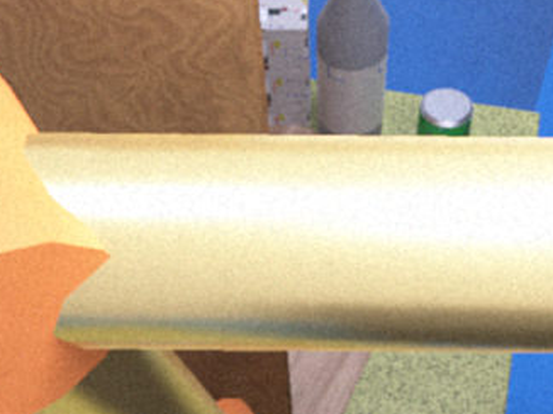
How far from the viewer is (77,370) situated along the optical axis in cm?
30.1

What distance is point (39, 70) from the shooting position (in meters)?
0.420

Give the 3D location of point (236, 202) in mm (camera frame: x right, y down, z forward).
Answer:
(-13, -1, 274)

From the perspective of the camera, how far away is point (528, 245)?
288mm

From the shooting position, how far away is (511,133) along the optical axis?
42.49 inches

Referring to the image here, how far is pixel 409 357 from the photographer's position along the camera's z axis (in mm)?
922

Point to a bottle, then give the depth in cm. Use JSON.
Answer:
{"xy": [351, 46], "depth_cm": 91.2}

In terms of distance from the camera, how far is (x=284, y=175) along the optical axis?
0.926 ft

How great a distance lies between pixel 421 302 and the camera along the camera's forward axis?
0.938 ft

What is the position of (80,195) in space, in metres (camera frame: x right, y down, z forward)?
(-0.061, -0.003, 0.266)

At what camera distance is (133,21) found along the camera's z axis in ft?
1.313
